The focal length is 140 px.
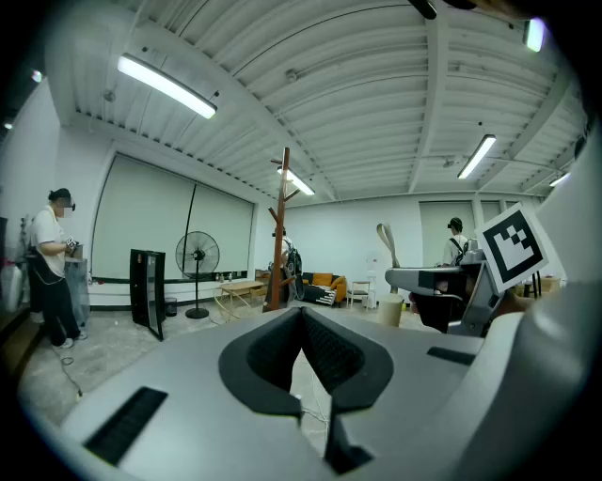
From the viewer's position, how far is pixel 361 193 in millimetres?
4381

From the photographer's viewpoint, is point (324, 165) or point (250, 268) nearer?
point (324, 165)

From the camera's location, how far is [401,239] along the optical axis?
3.82 metres

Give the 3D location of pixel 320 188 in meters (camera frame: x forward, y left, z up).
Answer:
(4.549, -0.616, 1.731)

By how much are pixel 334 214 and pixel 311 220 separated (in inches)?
35.69

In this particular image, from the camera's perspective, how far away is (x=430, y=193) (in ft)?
11.54

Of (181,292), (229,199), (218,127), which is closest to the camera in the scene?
(218,127)

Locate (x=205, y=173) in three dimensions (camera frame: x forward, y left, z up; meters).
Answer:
(3.173, 2.574, 1.795)

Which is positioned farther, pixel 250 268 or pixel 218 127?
pixel 250 268

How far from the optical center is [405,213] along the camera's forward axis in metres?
3.84

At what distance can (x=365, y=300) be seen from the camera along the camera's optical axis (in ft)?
11.91

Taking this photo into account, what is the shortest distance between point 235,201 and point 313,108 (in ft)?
12.10

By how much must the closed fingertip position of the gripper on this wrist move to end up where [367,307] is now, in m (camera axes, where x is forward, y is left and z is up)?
(3.385, -1.795, -1.813)

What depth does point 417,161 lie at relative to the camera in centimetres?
236.0

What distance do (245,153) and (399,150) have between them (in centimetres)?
335.5

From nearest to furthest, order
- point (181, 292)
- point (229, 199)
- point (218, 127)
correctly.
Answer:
1. point (218, 127)
2. point (181, 292)
3. point (229, 199)

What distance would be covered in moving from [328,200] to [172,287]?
5405mm

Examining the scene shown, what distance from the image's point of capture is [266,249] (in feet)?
17.64

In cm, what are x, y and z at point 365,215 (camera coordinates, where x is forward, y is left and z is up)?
(445.3, -211.4, 81.8)

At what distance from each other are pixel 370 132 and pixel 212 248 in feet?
12.36

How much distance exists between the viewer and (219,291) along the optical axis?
358.0cm

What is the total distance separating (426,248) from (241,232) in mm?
5996

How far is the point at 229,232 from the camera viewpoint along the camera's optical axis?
4288 millimetres

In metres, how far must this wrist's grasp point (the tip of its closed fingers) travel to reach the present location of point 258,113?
2.53

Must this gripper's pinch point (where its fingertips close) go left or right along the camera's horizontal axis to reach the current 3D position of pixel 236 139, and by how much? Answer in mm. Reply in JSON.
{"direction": "left", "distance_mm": 1296}

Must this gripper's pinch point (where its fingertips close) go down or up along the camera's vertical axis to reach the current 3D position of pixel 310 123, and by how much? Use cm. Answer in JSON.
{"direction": "up", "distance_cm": 202.2}
